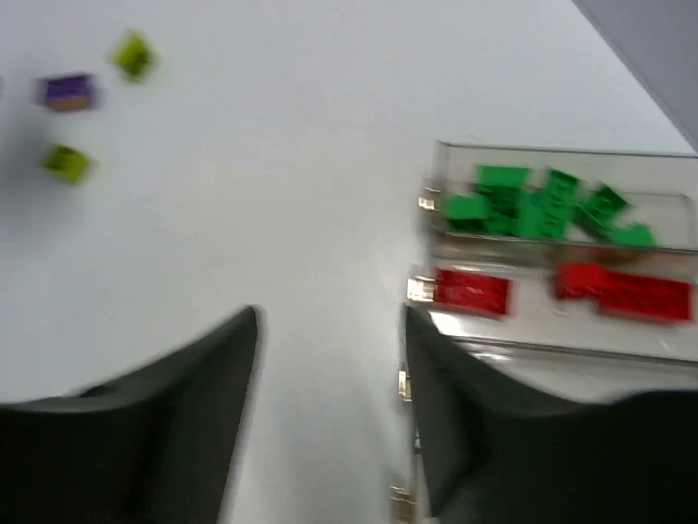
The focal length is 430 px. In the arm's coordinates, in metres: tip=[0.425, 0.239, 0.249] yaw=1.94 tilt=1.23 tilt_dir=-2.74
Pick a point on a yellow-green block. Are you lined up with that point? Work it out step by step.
Yellow-green block: at (63, 161)
Where the gripper would land if lowered vertically: (372, 377)
Offset right in the image ≈ -0.323 m
Offset up in the image ≈ 0.223 m
Image right, in the arm's axes = (cos(yaw), sin(yaw)) = (cos(1.94), sin(1.94)) = (-0.361, 0.933)
Image up, in the arm's axes = (-sin(yaw), cos(yaw)) = (-0.933, -0.361)
Move = offset right × image right + offset up × image up = -0.323 × (-0.361, 0.933) + 0.223 × (-0.933, -0.361) = (-0.091, -0.382) m
Target = tip + move = (0.425, 0.239) + (-0.091, -0.382) = (0.334, -0.143) m
Distance to move = √((-0.091)² + (-0.382)²) = 0.393 m
Lined up (within 0.02 m)? 0.393 ≥ 0.02, so no
